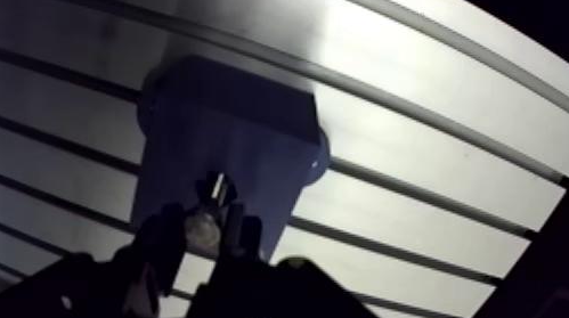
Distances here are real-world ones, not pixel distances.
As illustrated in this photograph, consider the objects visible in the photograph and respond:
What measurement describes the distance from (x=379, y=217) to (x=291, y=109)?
116 mm

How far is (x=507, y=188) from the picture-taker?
276 mm

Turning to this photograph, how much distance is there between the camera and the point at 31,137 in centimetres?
26.9

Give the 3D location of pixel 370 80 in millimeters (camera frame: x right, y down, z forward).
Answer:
(49, -45, 245)

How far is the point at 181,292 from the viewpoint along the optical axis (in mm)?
331

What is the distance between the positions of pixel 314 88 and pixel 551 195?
7.57 inches

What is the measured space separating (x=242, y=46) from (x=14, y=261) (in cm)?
27.2

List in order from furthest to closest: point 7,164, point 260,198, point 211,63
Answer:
point 7,164 > point 211,63 > point 260,198

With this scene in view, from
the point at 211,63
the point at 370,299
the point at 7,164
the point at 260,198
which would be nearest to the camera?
the point at 260,198

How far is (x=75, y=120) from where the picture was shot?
10.28 inches

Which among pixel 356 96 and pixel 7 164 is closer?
pixel 356 96

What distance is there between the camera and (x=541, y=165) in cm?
27.5

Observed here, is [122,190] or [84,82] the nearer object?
[84,82]

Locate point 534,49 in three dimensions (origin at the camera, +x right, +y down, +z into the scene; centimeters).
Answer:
(15.3, -6.9, 23.1)

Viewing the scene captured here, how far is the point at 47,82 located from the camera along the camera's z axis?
249 millimetres

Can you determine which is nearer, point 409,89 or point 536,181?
point 409,89

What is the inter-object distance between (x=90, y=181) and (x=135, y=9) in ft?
0.403

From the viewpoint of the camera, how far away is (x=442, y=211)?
0.286m

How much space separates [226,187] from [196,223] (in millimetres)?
32

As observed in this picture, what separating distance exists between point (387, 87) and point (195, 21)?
0.115 metres

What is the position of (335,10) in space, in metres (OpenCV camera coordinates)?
(0.028, -0.081, 0.228)

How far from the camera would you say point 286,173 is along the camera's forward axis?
7.66 inches

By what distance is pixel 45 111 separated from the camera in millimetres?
258
